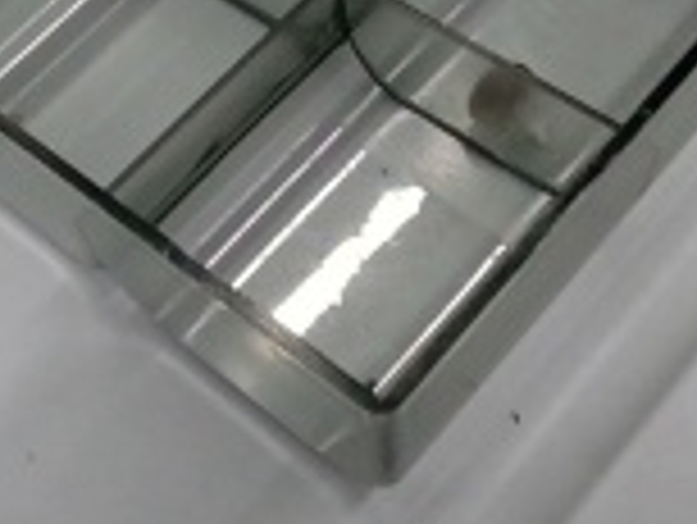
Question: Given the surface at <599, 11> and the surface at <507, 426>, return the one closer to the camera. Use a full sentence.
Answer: Comparing how far the surface at <599, 11> and the surface at <507, 426> are from the camera, the nearer is the surface at <507, 426>.

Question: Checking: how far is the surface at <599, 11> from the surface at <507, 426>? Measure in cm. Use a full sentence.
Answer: The surface at <599, 11> and the surface at <507, 426> sit about 8.4 centimetres from each other.

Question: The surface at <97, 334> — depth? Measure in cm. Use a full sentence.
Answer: The surface at <97, 334> lies at roughly 17.0 centimetres from the camera.

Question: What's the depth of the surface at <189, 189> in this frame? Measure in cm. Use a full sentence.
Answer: The z-distance from the camera to the surface at <189, 189> is 17.2 centimetres.

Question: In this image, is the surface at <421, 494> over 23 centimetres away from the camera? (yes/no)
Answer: no

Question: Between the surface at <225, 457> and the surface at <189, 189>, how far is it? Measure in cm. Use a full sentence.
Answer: The 3D distance between the surface at <189, 189> and the surface at <225, 457> comes to 4.7 centimetres.

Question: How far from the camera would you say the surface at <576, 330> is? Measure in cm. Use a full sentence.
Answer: The z-distance from the camera to the surface at <576, 330> is 16.5 centimetres.

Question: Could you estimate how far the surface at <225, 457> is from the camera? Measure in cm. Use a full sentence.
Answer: Seen from the camera, the surface at <225, 457> lies at a depth of 15.8 centimetres.

